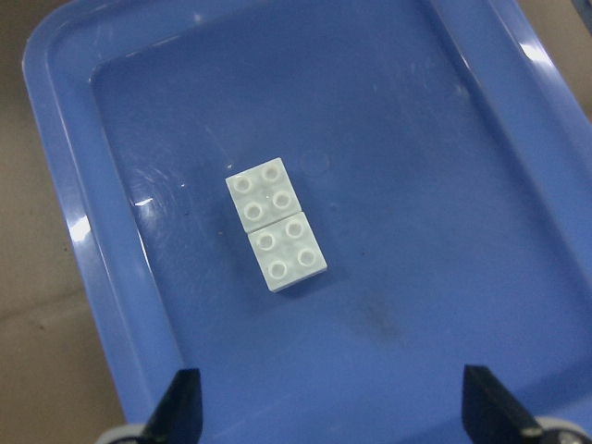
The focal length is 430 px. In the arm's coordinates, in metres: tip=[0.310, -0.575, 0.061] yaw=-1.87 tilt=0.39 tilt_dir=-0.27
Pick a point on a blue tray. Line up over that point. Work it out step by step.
Blue tray: at (430, 134)
Going straight down, the gripper lands at: (323, 367)
Offset right in the picture ~ 0.067 m
Offset up in the picture ~ 0.128 m
Picture right, in the arm's axes = (cos(yaw), sin(yaw)) = (cos(-1.87), sin(-1.87)) = (-0.295, -0.956)
Picture up, in the arm's axes = (-sin(yaw), cos(yaw)) = (0.956, -0.295)
Move = offset right * picture right + offset up * picture up = 0.067 * (-0.295, -0.956) + 0.128 * (0.956, -0.295) = (0.103, -0.102) m
Goal = tip + move = (0.310, -0.575) + (0.103, -0.102) = (0.413, -0.677) m
Distance to move = sqrt(0.103**2 + (-0.102)**2) = 0.145 m
Lined up already (within 0.02 m)? 0.145 >= 0.02, so no
